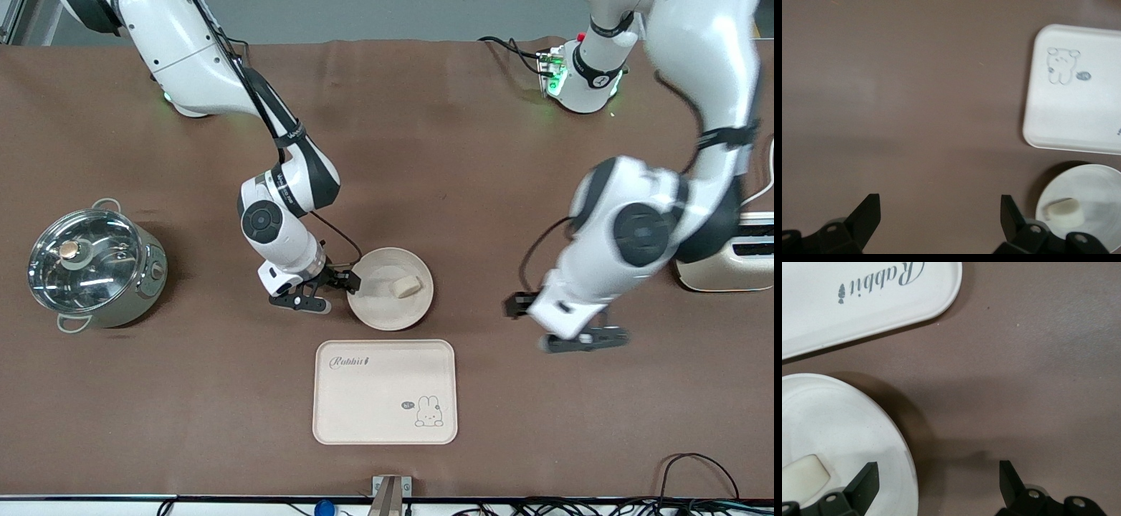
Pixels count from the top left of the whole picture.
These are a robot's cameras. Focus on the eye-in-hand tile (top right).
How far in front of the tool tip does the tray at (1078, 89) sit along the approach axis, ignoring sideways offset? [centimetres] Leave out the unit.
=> 22.4
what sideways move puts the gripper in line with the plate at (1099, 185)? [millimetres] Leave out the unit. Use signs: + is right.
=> 300
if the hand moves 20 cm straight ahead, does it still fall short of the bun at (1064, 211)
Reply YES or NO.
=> YES
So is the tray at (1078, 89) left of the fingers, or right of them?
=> right
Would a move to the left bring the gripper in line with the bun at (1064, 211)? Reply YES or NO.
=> NO
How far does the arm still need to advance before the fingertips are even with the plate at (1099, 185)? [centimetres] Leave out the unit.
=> 23.3
